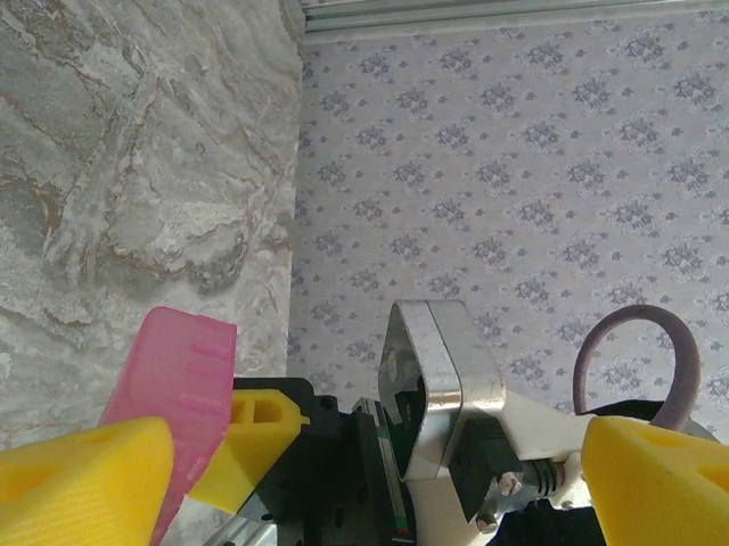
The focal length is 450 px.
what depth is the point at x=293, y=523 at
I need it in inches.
About 7 inches.
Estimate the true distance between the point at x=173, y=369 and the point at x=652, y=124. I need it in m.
About 0.72 metres.
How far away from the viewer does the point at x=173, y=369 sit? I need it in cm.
About 10 centimetres.
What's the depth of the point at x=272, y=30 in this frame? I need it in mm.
About 584 millimetres.
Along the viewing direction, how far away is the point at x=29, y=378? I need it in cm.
About 30 centimetres.
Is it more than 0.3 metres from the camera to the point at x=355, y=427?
No.
